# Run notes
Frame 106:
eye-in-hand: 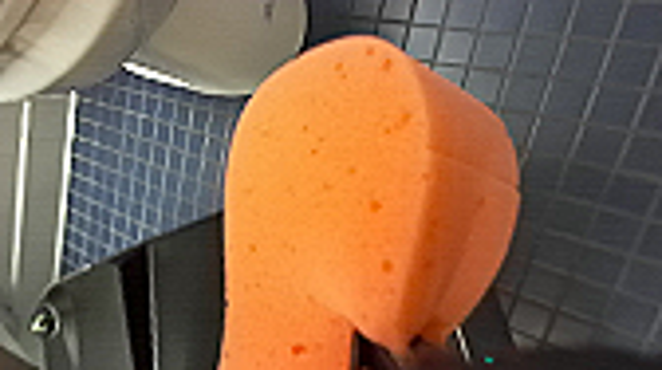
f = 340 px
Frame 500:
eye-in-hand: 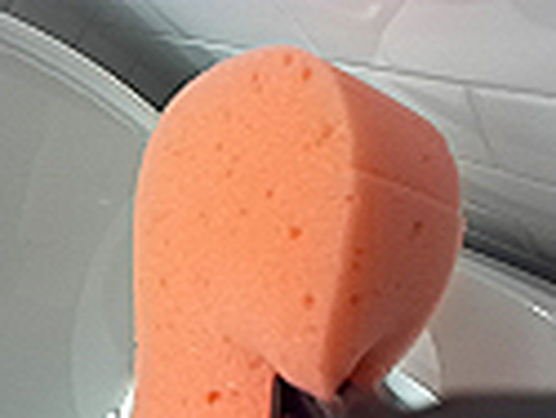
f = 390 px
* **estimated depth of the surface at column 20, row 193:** 29.0 centimeters
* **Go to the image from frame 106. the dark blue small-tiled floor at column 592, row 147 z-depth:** 45.1 centimeters
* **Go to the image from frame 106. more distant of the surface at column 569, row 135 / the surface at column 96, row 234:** The surface at column 96, row 234
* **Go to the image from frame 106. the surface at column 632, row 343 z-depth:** 45.5 centimeters
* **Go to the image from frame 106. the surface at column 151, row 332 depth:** 48.8 centimeters
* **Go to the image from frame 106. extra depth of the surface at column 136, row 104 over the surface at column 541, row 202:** 33.0 centimeters
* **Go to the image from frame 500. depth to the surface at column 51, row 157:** 29.3 centimeters
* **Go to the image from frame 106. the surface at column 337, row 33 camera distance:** 57.7 centimeters
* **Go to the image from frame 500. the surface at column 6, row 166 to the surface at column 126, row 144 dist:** 9.4 centimeters
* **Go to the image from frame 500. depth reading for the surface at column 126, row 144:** 30.8 centimeters
